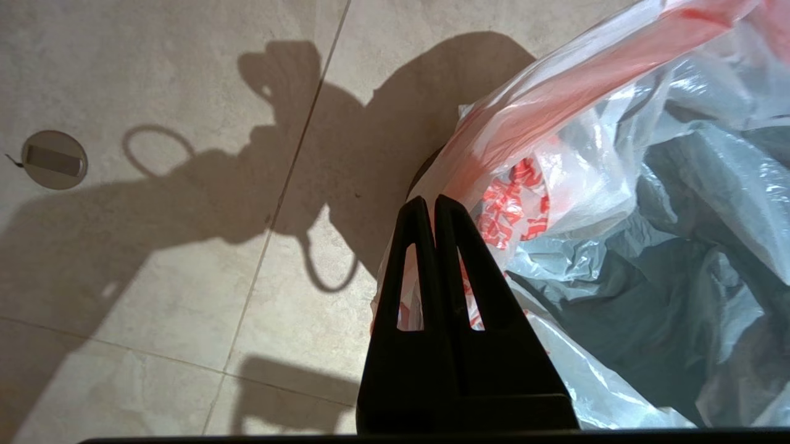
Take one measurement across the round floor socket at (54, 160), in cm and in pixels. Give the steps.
Actual span ~ 5.8 cm
Edge pixels: (51, 188), (58, 131)
Span in the image = sqrt((58 - 51)**2 + (188 - 131)**2) = 57 px
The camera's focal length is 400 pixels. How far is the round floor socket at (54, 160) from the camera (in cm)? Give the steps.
Depth = focal length * actual span / span in the image = 400 * 5.8 / 57 = 40.7 cm
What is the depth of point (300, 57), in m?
0.41
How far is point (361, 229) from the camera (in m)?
0.46
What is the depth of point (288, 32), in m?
0.41
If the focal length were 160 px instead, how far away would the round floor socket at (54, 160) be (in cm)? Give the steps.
Depth = focal length * actual span / span in the image = 160 * 5.8 / 57 = 16.3 cm
